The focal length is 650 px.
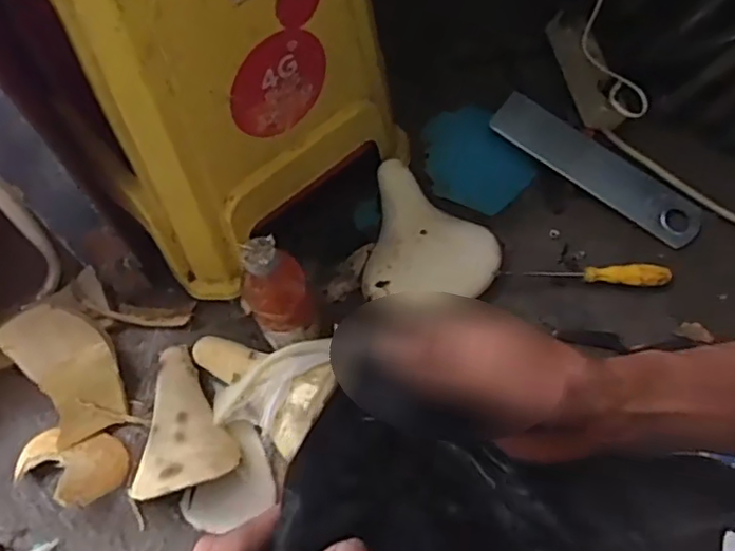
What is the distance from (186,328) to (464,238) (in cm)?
36.9

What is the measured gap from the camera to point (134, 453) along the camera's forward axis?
0.769 m

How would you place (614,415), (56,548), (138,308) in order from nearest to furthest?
(614,415), (56,548), (138,308)

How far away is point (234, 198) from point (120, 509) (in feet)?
1.225

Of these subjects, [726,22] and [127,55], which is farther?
[726,22]

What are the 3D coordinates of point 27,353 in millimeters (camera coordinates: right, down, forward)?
(-384, 88, 737)

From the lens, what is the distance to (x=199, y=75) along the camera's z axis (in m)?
0.584

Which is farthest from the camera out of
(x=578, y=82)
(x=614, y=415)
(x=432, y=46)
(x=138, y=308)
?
(x=432, y=46)

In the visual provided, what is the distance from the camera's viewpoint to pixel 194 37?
21.83 inches

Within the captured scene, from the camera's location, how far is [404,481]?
300 millimetres

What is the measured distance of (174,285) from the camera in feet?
2.786

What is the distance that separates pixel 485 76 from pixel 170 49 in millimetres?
596

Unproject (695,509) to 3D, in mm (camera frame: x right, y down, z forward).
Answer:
(211, 150, 419)

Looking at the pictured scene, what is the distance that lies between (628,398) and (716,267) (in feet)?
1.858

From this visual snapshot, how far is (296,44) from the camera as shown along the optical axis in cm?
64.7

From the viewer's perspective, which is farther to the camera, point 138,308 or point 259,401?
point 138,308

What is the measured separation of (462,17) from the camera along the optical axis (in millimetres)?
1007

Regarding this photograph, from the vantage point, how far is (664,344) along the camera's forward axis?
79.9cm

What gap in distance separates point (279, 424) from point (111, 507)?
0.707ft

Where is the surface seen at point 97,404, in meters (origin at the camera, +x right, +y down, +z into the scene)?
(-0.314, 0.150, 0.756)

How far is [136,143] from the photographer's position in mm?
627

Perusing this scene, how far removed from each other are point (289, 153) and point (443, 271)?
233 mm

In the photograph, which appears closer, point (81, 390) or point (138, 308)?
point (81, 390)
